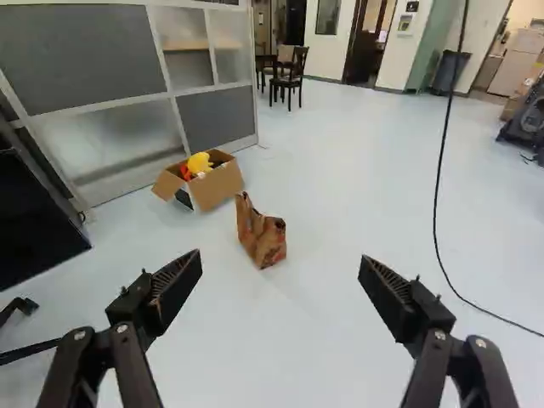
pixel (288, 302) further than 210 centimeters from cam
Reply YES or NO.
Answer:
NO.
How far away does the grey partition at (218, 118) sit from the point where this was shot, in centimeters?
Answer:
Looks like 193.5 centimeters.
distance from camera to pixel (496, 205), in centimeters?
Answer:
Pixel (496, 205) sits about 160.4 centimeters away.
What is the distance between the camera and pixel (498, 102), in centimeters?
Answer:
The depth is 436.0 centimeters.
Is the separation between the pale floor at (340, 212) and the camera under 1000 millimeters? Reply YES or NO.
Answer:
NO.
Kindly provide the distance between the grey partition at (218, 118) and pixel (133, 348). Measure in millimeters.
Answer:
About 2144 millimeters apart.
